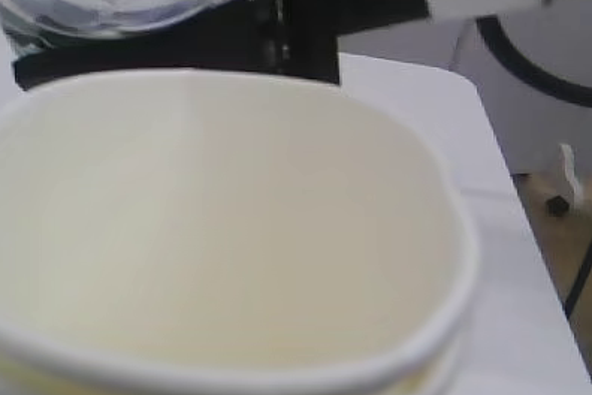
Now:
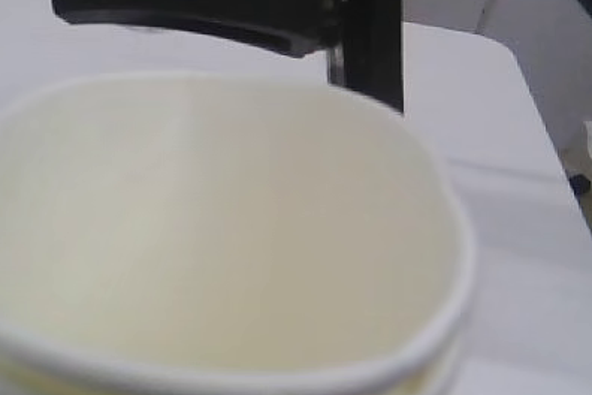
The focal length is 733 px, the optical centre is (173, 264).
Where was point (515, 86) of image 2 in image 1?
[476, 114]
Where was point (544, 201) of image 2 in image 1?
[500, 223]
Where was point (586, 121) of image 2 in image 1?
[563, 145]
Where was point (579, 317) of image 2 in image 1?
[528, 332]
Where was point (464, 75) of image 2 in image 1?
[428, 105]
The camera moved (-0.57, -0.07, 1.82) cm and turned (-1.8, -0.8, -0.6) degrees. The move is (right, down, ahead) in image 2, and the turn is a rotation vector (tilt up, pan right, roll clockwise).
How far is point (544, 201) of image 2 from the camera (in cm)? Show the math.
In image 1: (500, 223)
Lens distortion: small
Without the rotation = (500, 223) rotated by (1.8, 0.8, 0.6) degrees = (514, 203)
Disparity in x = 514 - 544 = -30 px
Pixels from centre = 514 - 173 = 341 px
Depth = (focal length * move right - pixels from centre * move ahead) / disparity = (733 * (-0.57) - 341 * 1.82) / (-30) = (-417.81 - 620.62) / (-30) = -1038.43 / (-30) = 34.6 cm
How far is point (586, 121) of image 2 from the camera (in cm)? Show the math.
In image 1: (563, 145)
Lens distortion: small
Without the rotation = (563, 145) rotated by (1.8, 0.8, 0.6) degrees = (580, 124)
Disparity in x = 580 - 586 = -6 px, too small to triangulate
Estimated depth ~ 148.9 cm
